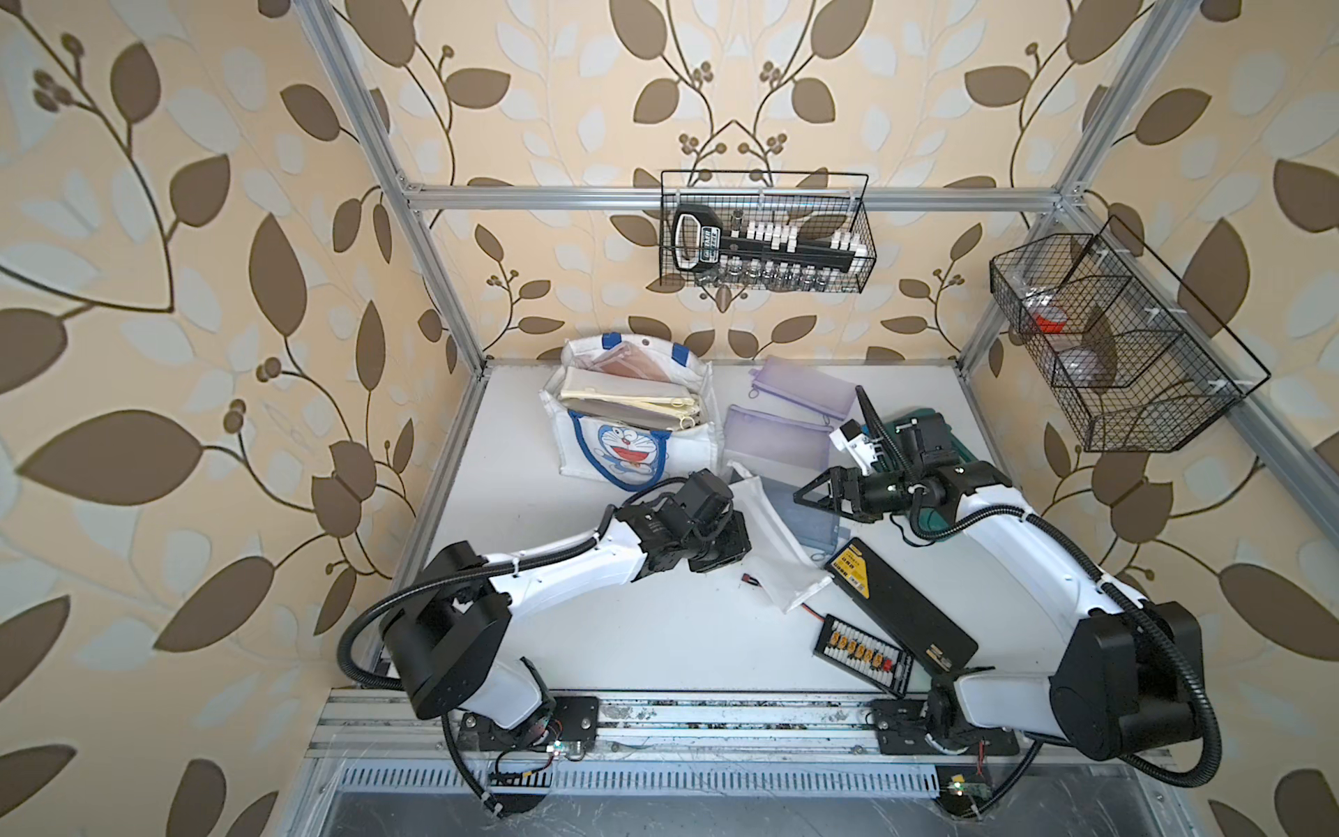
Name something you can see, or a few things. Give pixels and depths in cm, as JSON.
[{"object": "black charger board", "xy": [886, 665], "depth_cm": 79.4}, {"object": "aluminium frame", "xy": [621, 728], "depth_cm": 76.2}]
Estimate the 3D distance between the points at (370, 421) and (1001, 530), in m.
0.938
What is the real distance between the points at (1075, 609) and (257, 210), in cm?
101.1
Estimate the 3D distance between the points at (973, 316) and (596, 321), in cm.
86.1
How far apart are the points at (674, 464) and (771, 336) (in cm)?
45.8
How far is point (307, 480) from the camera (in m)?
0.741
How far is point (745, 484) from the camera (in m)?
0.897
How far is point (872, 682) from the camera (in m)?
0.792
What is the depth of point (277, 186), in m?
0.686
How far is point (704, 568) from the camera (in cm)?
76.1
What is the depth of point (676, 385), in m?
0.971
